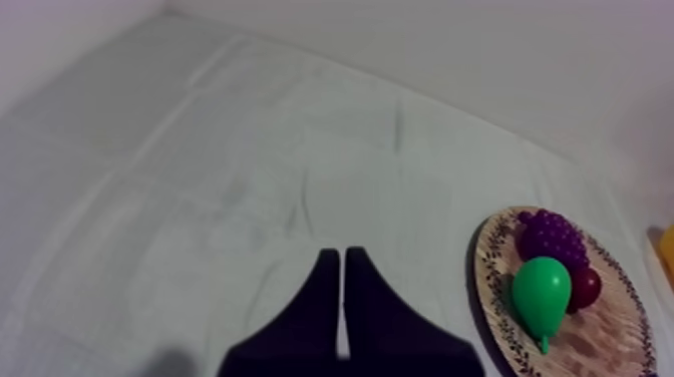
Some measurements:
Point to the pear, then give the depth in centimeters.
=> [542, 292], 30.6 centimetres
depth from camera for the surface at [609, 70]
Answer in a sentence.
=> I'd estimate 54.2 centimetres.
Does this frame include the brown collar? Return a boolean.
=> false
